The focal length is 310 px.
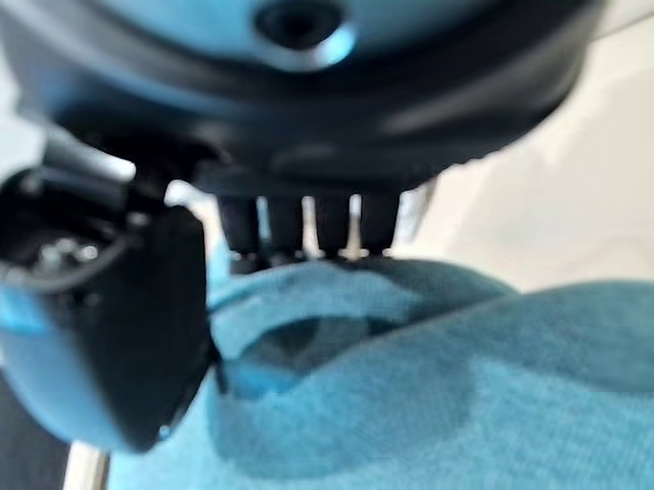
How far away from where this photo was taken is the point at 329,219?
0.423ft

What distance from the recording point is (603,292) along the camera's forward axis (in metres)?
0.096

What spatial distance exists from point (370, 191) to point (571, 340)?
72 mm

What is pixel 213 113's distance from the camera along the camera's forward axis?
52 mm

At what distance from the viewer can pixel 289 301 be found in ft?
0.346

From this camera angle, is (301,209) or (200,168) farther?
(301,209)

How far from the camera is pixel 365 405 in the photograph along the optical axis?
0.286 feet

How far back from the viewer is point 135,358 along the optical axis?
6.6 cm

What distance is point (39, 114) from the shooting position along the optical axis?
0.055 m

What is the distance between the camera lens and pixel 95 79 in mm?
47

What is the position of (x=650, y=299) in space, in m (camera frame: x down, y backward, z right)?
(0.013, -0.086, 0.092)

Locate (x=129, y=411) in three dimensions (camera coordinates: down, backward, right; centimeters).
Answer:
(3.5, -6.8, -4.3)

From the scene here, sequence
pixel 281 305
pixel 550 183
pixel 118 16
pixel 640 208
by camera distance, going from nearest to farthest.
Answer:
1. pixel 118 16
2. pixel 281 305
3. pixel 640 208
4. pixel 550 183

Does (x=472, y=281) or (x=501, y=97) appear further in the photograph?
(x=472, y=281)

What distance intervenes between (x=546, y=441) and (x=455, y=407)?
0.022m

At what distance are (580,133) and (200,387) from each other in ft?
1.331

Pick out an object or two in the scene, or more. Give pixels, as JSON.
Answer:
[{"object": "fabric", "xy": [409, 347]}]

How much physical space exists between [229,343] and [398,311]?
0.056 meters
